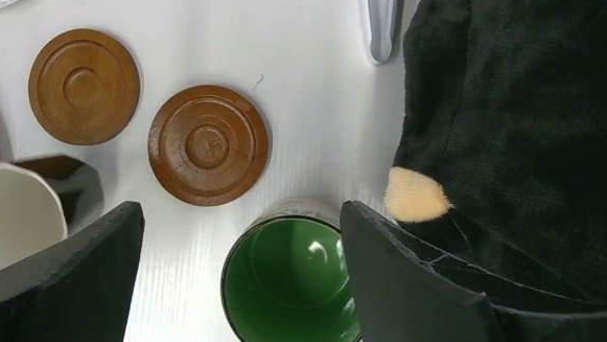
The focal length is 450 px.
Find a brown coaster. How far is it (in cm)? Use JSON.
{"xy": [209, 140], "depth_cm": 40.8}
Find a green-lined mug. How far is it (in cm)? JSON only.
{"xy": [288, 305], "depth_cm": 39.1}
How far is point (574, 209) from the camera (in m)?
0.208
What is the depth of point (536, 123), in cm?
22.3
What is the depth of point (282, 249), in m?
0.398
